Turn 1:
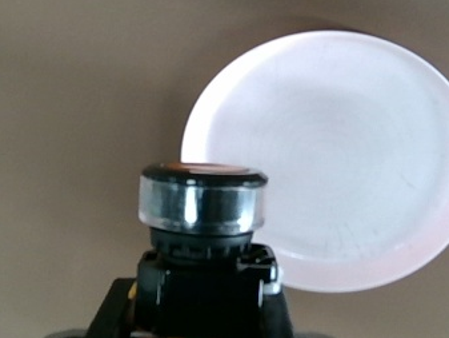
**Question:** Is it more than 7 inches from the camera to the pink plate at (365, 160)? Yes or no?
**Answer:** Yes.

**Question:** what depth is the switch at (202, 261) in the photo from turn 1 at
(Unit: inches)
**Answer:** Seen from the camera, the switch at (202, 261) in the photo from turn 1 lies at a depth of 5.7 inches.

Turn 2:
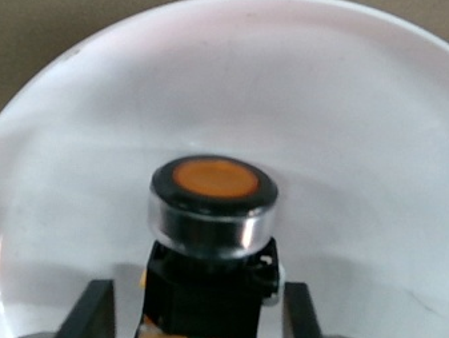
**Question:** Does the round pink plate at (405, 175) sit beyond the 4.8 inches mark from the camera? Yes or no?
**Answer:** Yes.

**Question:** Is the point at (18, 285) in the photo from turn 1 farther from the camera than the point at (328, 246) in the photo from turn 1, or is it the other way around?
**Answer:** From the camera's viewpoint, the farther of the point at (18, 285) in the photo from turn 1 and the point at (328, 246) in the photo from turn 1 is the point at (18, 285) in the photo from turn 1.

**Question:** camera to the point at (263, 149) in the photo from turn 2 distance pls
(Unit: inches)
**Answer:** The z-distance from the camera to the point at (263, 149) in the photo from turn 2 is 6.1 inches.

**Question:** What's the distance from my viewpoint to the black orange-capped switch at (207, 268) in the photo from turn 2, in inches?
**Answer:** The camera is separated from the black orange-capped switch at (207, 268) in the photo from turn 2 by 5.5 inches.

